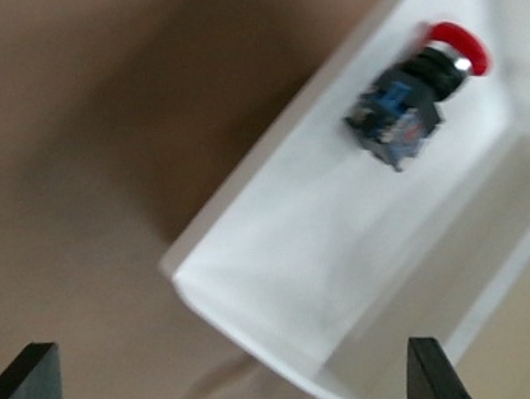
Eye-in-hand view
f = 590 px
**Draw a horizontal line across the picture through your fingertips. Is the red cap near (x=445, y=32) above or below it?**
above

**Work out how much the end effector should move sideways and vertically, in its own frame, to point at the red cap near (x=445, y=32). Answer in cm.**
right: 10.4 centimeters, then up: 10.2 centimeters

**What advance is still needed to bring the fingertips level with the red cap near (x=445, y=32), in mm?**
approx. 168 millimeters

